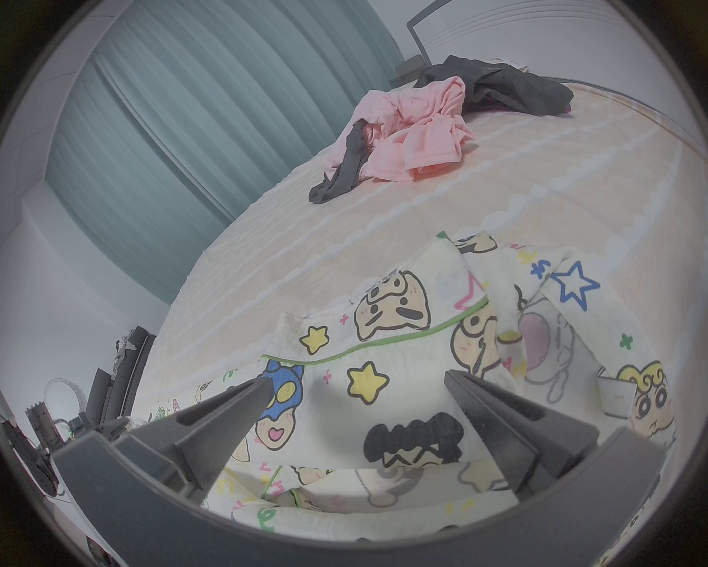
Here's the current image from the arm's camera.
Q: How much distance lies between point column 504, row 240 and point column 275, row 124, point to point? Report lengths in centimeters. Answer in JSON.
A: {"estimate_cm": 149.7}
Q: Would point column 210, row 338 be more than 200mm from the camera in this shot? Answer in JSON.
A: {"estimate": true}
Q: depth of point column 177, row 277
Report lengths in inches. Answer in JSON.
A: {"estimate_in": 62.1}
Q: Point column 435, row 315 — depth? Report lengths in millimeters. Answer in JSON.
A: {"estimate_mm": 86}
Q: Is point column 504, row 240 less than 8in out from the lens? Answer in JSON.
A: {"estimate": true}
